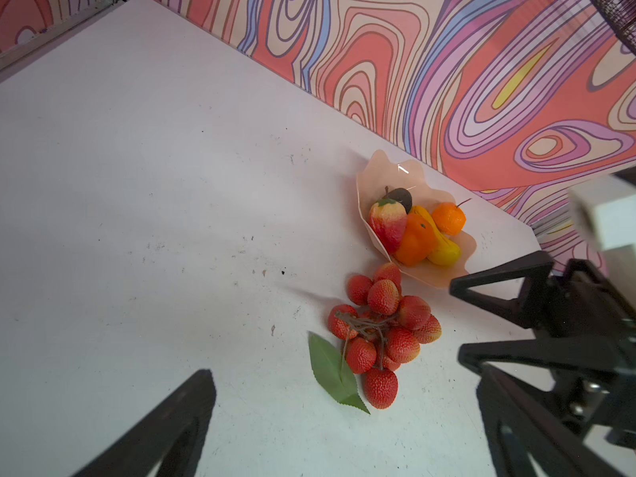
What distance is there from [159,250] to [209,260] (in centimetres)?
4.8

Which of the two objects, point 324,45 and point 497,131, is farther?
point 497,131

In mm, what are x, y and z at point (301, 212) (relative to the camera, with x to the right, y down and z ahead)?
(-23, -37, 403)

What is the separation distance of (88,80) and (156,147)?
0.111m

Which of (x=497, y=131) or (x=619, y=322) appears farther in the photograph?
(x=497, y=131)

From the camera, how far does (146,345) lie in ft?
0.820

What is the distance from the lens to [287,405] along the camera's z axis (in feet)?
0.895

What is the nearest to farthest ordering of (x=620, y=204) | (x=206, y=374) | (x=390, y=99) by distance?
(x=206, y=374) → (x=620, y=204) → (x=390, y=99)

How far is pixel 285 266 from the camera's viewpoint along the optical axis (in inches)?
13.64

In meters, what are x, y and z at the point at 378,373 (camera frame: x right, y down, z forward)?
(0.070, 0.142, 0.298)

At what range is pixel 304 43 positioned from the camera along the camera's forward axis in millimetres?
539

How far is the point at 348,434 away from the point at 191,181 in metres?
0.327

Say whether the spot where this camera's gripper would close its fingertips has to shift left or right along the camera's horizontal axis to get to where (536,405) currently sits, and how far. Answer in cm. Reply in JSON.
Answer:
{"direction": "right", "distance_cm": 5.3}

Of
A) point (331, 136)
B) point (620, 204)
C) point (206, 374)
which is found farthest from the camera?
point (331, 136)

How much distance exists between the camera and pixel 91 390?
0.731ft

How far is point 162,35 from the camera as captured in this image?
0.450 metres

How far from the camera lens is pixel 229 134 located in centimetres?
41.4

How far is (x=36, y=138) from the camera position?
29.4 centimetres

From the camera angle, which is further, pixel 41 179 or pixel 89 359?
pixel 41 179

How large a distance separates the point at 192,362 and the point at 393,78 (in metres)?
0.604

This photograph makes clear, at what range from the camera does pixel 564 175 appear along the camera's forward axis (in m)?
0.693

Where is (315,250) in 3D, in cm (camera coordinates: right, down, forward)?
(-0.1, 1.5, 38.0)

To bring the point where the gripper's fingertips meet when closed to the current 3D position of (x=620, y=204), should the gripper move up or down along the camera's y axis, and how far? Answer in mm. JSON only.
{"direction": "up", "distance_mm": 66}

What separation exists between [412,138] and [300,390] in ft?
1.993

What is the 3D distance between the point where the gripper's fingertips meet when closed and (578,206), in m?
0.174

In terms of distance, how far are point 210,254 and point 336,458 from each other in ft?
0.781

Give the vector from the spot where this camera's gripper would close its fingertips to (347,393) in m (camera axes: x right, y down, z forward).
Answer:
(0.026, 0.111, 0.201)
